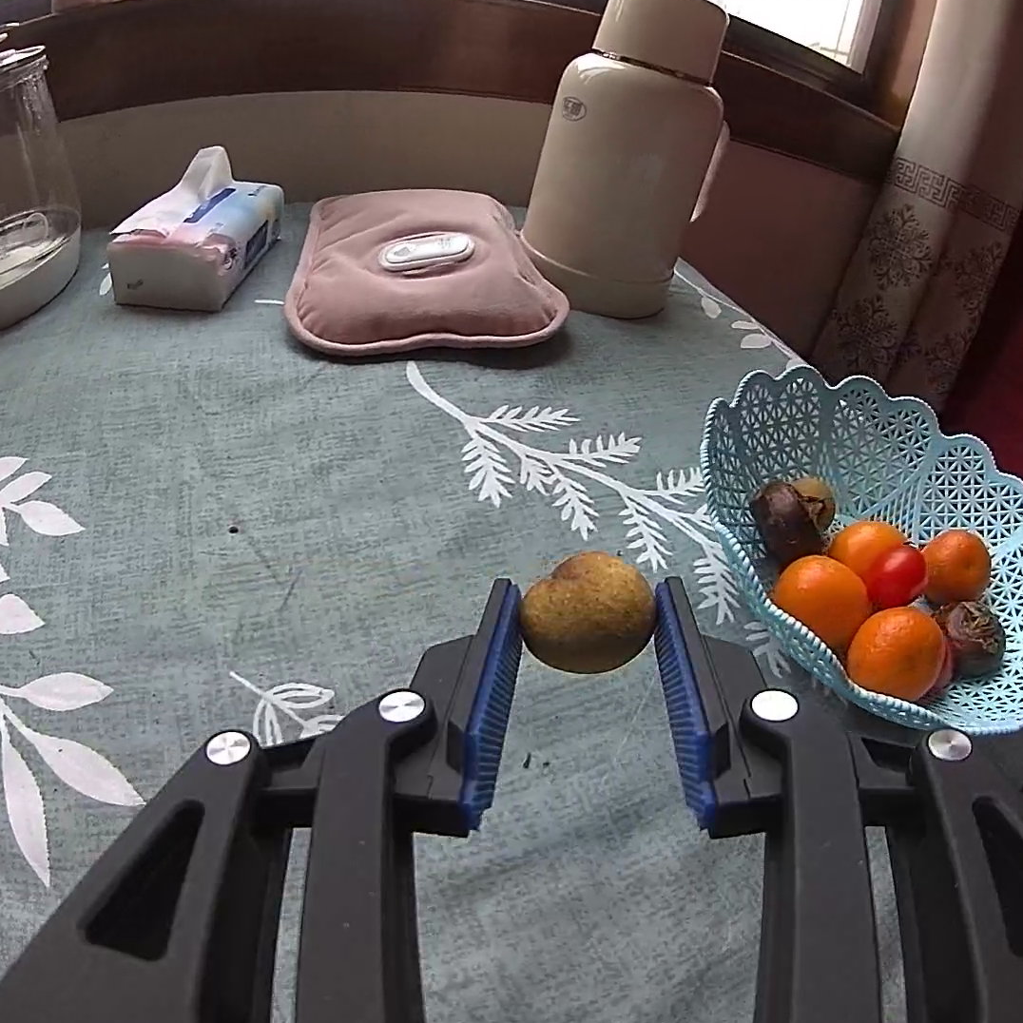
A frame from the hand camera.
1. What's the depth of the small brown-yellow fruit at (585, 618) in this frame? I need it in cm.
11.0
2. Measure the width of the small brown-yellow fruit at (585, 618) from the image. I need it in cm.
2.7
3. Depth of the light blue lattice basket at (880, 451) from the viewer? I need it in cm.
31.3
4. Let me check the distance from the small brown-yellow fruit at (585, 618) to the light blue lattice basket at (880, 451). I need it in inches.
10.5
